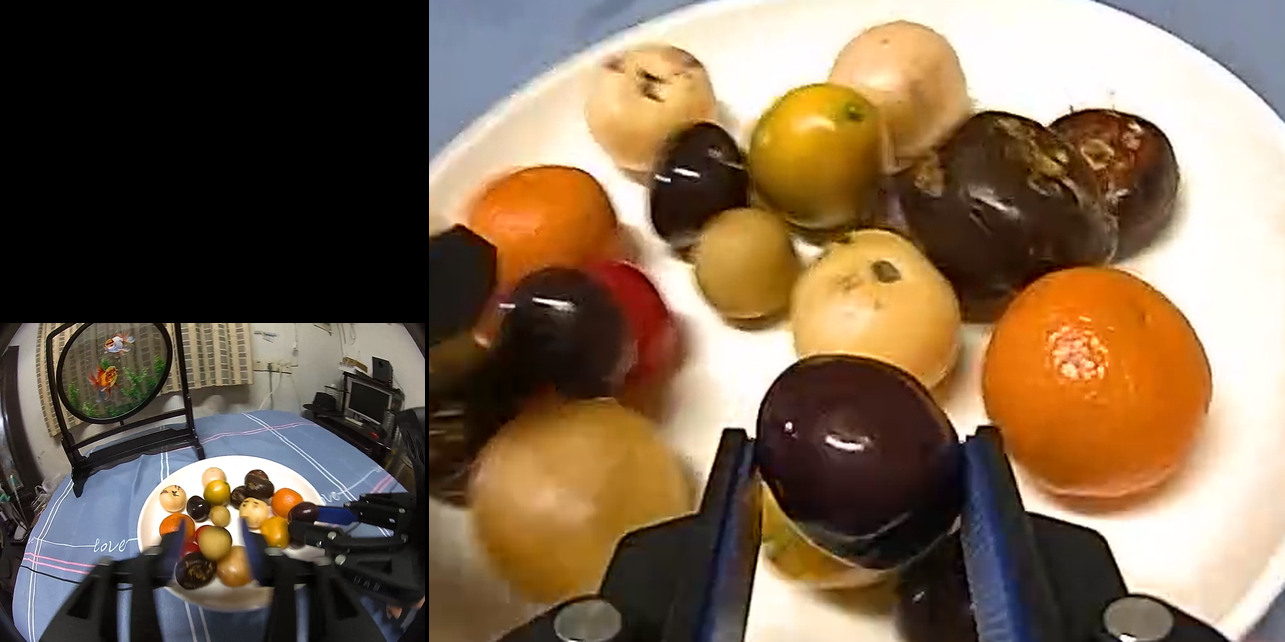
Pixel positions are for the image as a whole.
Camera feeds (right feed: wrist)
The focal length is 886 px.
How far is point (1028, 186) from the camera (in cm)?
18.4
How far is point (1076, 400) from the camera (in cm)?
15.5
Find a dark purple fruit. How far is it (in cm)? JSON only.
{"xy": [860, 461], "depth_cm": 11.0}
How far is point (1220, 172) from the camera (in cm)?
21.6
